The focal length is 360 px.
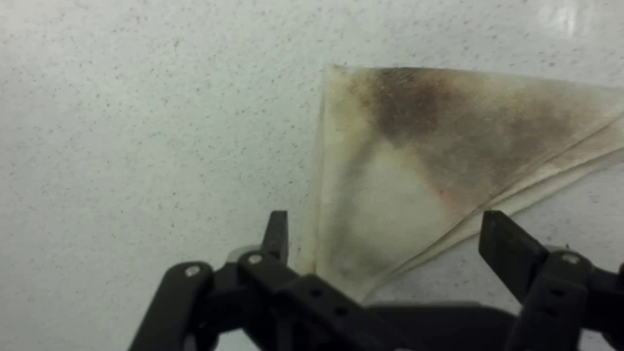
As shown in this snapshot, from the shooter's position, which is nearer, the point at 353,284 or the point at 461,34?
the point at 461,34

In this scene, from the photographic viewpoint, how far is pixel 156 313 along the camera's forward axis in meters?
0.091

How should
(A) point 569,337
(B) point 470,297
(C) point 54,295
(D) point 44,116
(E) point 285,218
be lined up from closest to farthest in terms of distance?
1. (A) point 569,337
2. (E) point 285,218
3. (B) point 470,297
4. (D) point 44,116
5. (C) point 54,295

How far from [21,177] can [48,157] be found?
3.8cm

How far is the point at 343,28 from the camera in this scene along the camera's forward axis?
0.732 feet

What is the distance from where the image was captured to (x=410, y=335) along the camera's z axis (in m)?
0.085

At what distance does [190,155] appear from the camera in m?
0.271

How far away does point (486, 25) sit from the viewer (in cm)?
20.7

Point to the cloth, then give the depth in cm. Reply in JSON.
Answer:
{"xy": [404, 189], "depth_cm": 24.2}

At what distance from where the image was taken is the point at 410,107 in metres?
0.225

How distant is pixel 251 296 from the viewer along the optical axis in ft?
0.369

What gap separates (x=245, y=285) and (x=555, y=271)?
9.3 cm

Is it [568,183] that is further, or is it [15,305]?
[15,305]

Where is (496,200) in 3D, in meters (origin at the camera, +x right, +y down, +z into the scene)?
(0.118, 0.016, 0.232)

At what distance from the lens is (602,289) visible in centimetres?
11.0

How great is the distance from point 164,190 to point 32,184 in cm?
12.5

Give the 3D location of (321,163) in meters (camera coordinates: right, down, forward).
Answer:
(0.005, -0.009, 0.255)

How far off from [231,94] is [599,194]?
247 millimetres
